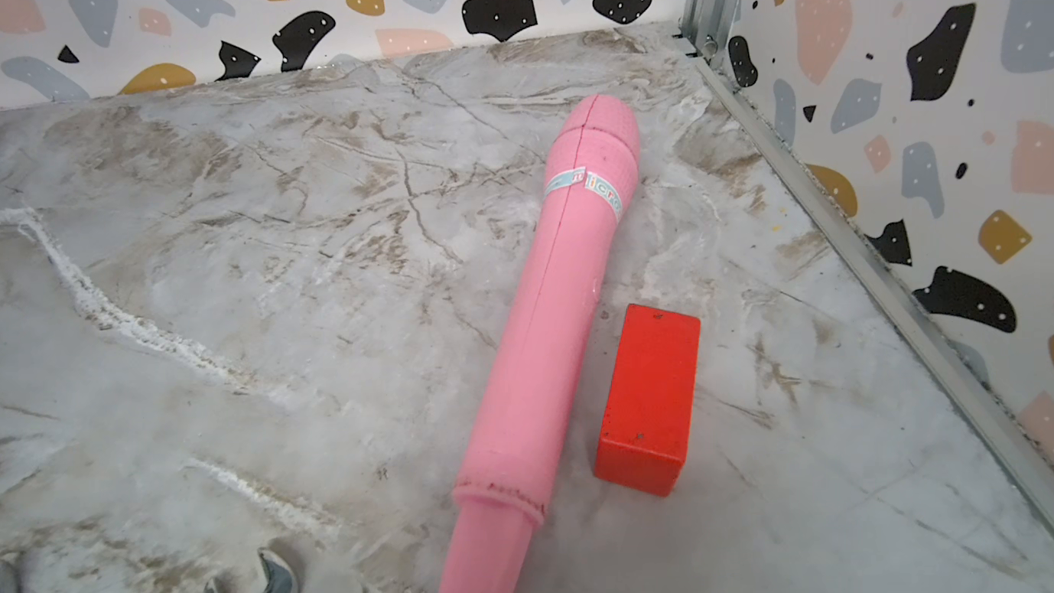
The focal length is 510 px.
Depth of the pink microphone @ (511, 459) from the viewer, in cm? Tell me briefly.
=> In this image, the depth of the pink microphone @ (511, 459) is roughly 16.3 cm.
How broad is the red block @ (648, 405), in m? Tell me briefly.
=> Measured across, the red block @ (648, 405) comes to 0.028 m.
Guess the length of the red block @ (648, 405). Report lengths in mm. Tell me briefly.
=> The overall length of the red block @ (648, 405) works out to 62 mm.
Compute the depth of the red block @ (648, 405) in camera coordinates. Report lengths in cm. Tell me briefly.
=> Relative to the camera, the red block @ (648, 405) sits at a depth of 17.5 cm.
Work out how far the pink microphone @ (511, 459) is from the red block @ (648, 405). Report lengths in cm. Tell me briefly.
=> The straight-line distance between the pink microphone @ (511, 459) and the red block @ (648, 405) is 5.0 cm.
